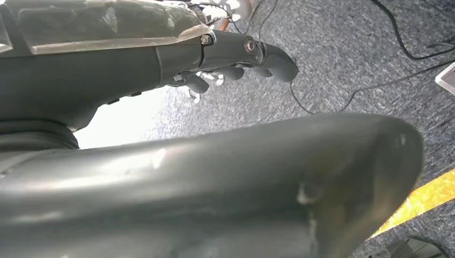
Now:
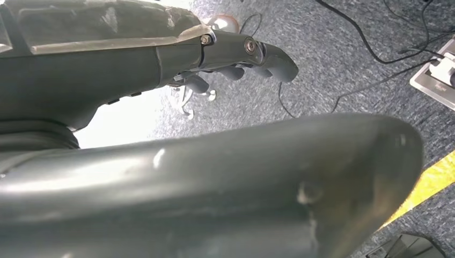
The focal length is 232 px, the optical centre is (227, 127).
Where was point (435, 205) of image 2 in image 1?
[449, 212]
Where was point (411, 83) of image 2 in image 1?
[436, 81]
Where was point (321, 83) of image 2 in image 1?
[336, 74]
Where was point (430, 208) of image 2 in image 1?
[442, 215]
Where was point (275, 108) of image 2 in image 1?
[285, 98]
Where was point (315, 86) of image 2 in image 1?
[330, 78]
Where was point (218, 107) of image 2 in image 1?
[225, 92]
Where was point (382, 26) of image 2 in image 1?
[410, 15]
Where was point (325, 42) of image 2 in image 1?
[344, 30]
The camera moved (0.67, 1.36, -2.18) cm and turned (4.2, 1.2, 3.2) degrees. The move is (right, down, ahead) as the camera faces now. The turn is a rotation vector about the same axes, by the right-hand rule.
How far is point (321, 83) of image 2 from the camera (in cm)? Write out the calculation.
Match in image 1: (336, 74)
Lens distortion: small
Corrected for the turn = (336, 74) rotated by (-4.2, -1.2, -3.2) degrees = (326, 86)
Disparity in x = 326 - 321 = 5 px, too small to triangulate
Depth by eye ~ 64.3 cm
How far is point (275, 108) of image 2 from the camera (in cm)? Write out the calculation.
Match in image 1: (285, 98)
Lens distortion: small
Corrected for the turn = (285, 98) rotated by (-4.2, -1.2, -3.2) degrees = (278, 112)
Disparity in y = 112 - 108 = 4 px, too small to triangulate
Depth by eye ~ 76.0 cm
